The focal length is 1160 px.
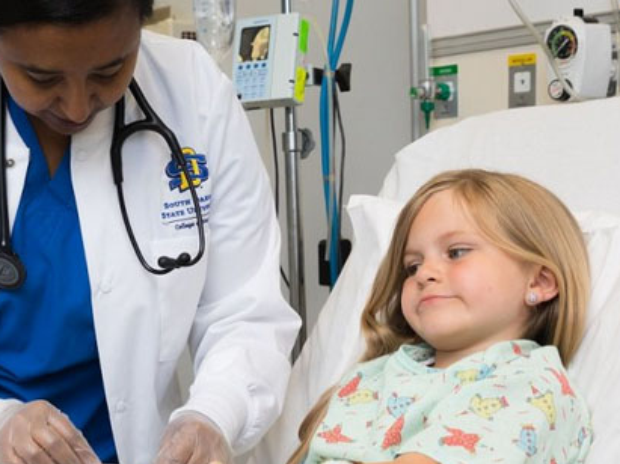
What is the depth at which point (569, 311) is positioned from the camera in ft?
4.50

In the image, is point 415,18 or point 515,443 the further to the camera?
point 415,18

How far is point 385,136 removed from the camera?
2.77 meters

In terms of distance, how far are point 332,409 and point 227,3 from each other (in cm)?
124

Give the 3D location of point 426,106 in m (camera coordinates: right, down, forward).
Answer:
(0.31, -0.34, 3.16)

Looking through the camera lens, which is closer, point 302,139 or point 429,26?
point 302,139

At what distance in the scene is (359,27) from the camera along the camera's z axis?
2.96 metres

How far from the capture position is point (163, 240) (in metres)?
1.39

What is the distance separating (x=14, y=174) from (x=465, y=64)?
2.10m

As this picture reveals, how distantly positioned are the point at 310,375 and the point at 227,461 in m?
0.33

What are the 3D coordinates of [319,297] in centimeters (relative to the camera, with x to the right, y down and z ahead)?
(2, 14, 249)

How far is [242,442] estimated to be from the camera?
136 cm

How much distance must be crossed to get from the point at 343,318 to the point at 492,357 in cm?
31

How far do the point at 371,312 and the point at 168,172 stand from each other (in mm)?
316

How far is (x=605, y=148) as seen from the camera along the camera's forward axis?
1.57 metres

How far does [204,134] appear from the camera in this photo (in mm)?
1437

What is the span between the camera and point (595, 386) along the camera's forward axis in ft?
4.31

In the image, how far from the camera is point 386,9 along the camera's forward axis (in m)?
3.09

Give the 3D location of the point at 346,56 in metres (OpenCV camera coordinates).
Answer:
(0.09, -0.43, 2.85)

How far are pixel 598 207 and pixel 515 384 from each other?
39cm

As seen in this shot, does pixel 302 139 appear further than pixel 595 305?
Yes

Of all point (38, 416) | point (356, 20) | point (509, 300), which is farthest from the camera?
point (356, 20)

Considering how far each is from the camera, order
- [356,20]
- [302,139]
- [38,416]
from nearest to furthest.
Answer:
1. [38,416]
2. [302,139]
3. [356,20]
